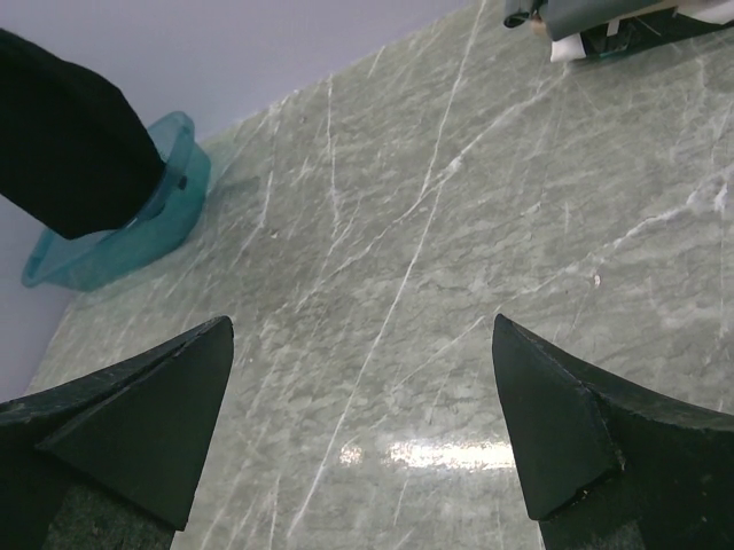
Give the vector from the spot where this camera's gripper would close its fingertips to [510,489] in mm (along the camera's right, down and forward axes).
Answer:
(88, 116, 128)

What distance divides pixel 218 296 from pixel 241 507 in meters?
0.252

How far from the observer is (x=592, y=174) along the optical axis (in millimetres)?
352

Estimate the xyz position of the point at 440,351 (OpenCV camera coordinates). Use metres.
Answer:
(0.050, 0.060, 0.349)

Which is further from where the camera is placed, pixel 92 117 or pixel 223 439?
pixel 92 117

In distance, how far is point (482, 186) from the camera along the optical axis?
40.8 cm

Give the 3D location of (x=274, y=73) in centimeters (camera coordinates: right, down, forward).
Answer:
(-15.6, -30.6, 68.7)

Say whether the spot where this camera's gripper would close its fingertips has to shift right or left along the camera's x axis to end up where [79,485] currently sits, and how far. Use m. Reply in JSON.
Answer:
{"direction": "left", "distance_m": 0.044}

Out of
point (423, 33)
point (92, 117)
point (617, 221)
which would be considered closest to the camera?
point (617, 221)

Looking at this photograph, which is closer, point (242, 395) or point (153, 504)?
point (153, 504)

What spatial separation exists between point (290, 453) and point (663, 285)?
0.308 m

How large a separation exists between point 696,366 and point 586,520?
22.8 centimetres

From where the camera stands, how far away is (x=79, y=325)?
720 mm

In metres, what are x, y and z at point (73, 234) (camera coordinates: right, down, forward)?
(-0.418, -0.054, 0.617)

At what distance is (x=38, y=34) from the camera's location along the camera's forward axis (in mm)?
668

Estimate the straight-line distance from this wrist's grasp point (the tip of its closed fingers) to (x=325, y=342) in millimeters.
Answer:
276

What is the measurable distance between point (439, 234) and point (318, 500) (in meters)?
0.241

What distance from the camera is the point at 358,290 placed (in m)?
0.428

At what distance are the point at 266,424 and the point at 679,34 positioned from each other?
1.584 ft

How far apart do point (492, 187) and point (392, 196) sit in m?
0.108

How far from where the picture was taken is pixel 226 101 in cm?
74.1

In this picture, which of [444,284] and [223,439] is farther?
[223,439]

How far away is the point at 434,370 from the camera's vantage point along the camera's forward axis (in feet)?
1.130

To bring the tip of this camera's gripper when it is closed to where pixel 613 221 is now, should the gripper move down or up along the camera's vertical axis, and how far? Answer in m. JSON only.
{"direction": "up", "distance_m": 0.056}

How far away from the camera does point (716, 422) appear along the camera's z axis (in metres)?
0.065

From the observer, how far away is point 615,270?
30.7cm

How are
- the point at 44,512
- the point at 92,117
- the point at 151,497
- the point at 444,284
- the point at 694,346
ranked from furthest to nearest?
1. the point at 92,117
2. the point at 444,284
3. the point at 694,346
4. the point at 151,497
5. the point at 44,512
